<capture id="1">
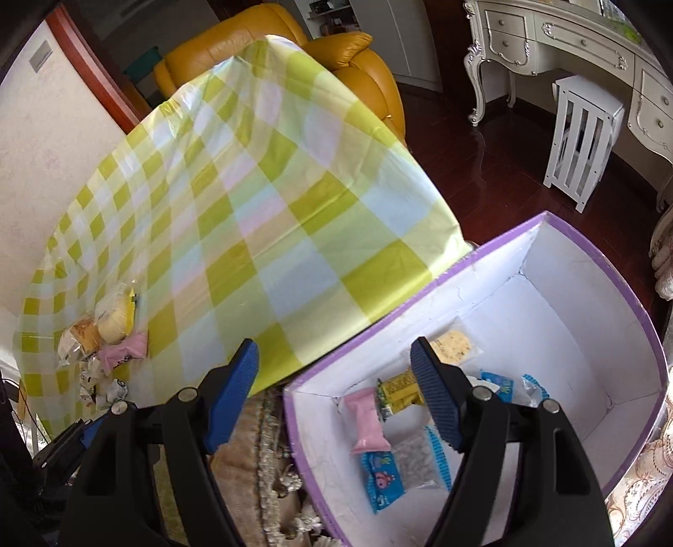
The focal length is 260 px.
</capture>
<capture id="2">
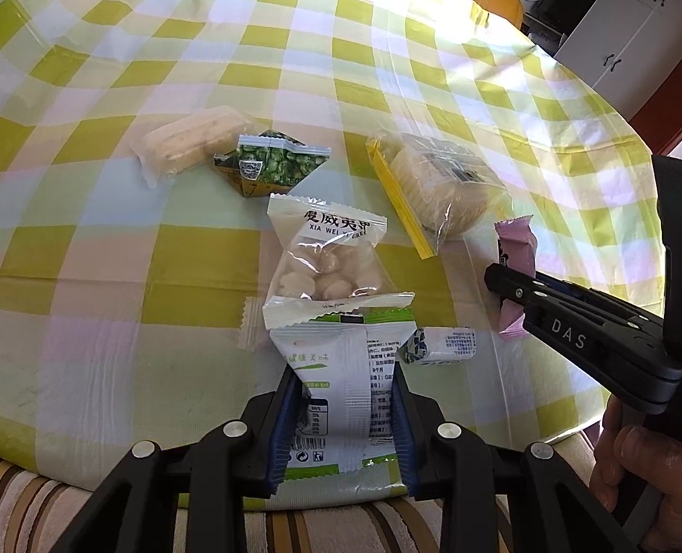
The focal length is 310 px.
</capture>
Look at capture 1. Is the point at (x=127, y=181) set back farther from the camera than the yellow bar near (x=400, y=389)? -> yes
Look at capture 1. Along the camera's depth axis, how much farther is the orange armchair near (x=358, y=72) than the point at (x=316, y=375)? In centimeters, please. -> about 56.5 cm
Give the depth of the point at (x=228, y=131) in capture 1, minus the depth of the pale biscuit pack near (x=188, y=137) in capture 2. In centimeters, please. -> 20.7 cm
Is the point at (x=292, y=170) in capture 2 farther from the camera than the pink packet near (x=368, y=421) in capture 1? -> no
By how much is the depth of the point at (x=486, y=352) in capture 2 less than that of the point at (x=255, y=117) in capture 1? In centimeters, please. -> 13.3 cm
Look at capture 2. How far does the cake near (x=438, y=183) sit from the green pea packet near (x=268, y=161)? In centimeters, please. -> about 9.4 cm
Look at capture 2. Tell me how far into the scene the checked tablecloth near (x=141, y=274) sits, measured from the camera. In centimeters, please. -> about 13.0 cm
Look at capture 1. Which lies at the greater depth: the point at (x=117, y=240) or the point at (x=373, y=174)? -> the point at (x=117, y=240)
